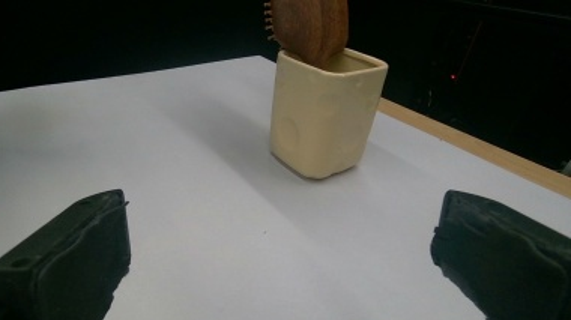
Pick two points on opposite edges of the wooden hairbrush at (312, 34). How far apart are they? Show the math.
Physical size: about 6.7 cm
Opposite edges: (274, 34), (347, 34)
Size in the image = 347 - 274 = 73 px
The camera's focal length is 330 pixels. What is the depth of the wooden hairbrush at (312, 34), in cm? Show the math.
Distance from the camera = focal length * physical size / size in the image = 330 * 6.7 / 73 = 30.3 cm
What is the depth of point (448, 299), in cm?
22.5
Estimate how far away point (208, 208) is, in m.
0.288
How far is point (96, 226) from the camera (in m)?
0.072
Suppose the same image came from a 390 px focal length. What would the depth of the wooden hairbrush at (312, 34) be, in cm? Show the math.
Distance from the camera = focal length * physical size / size in the image = 390 * 6.7 / 73 = 35.8 cm
